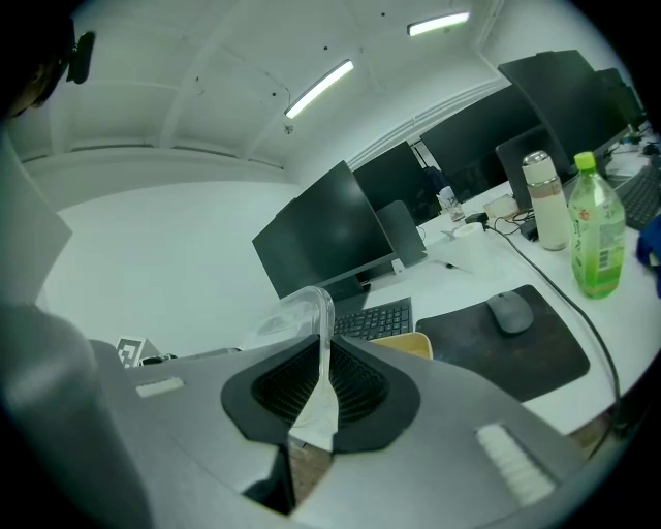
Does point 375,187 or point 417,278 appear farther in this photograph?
point 375,187

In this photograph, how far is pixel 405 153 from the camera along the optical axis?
1.805ft

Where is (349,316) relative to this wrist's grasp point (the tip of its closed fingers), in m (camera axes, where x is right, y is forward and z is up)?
(0.067, 0.351, -0.113)

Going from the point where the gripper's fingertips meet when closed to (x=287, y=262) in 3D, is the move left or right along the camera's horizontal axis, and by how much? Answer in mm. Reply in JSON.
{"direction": "left", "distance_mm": 157}

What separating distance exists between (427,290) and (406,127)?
2.919 meters

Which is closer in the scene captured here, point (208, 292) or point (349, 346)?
point (349, 346)

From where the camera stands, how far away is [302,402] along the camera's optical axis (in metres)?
0.080

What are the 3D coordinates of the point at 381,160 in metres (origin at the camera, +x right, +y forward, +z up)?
(0.219, 0.578, 0.430)

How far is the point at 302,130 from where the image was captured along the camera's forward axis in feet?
8.006

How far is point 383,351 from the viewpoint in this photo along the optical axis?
7.8 cm

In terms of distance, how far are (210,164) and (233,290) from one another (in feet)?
6.311

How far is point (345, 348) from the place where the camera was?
0.084m

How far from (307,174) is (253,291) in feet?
8.479

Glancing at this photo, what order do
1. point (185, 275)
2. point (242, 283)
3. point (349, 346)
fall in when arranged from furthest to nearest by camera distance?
1. point (242, 283)
2. point (185, 275)
3. point (349, 346)

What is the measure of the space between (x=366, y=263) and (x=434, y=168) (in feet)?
7.361

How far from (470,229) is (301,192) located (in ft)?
10.952

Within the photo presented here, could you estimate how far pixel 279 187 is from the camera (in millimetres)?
2725

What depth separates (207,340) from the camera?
1077mm

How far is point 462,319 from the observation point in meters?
0.230

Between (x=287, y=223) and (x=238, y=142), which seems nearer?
(x=287, y=223)

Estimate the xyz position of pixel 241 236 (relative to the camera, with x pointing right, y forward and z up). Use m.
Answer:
(-1.096, 1.766, 0.321)

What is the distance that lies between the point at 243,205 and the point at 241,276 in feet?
3.479

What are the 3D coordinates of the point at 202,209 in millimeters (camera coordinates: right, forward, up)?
(-1487, 1483, 619)

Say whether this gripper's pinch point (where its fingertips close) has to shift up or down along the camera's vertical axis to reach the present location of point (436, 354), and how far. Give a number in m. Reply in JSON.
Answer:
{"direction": "down", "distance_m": 0.102}

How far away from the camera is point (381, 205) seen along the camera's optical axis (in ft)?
2.078

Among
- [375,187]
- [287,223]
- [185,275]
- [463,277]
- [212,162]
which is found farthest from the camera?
[212,162]

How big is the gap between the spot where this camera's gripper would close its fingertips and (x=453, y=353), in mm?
238
